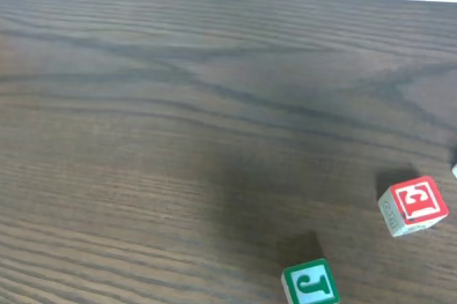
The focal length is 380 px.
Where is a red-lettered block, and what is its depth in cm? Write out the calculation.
Location: (413, 206)
Edges: (403, 183), (421, 228)
Span in pixels = √((421 − 403)² + (228 − 183)²) = 48 px
True span ≈ 3.3 cm
Distance = focal length × true span ÷ span in pixels = 380 × 3.3 ÷ 48 = 26.1 cm
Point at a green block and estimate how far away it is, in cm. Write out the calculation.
Location: (310, 286)
Edges: (285, 294), (333, 280)
Span in pixels = √((333 − 285)² + (294 − 280)²) = 50 px
True span ≈ 3.2 cm
Distance = focal length × true span ÷ span in pixels = 380 × 3.2 ÷ 50 = 24.3 cm
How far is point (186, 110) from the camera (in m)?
0.34
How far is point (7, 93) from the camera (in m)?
0.38
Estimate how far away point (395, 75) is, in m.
0.32
